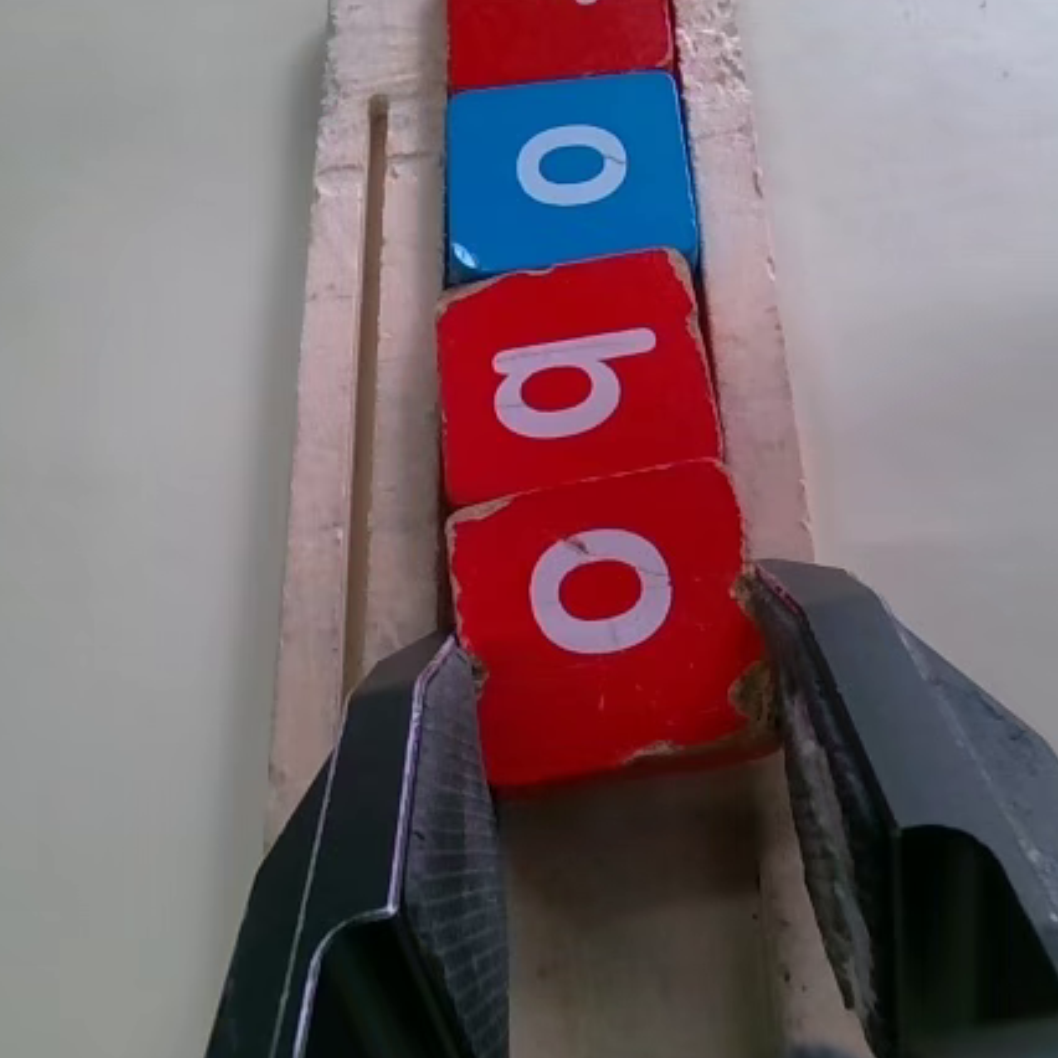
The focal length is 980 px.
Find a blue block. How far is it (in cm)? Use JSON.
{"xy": [567, 170], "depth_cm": 12.5}
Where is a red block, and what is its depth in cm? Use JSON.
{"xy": [572, 368], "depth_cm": 10.8}
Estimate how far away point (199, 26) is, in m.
0.163
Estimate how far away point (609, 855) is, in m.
0.106
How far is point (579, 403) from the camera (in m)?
0.106
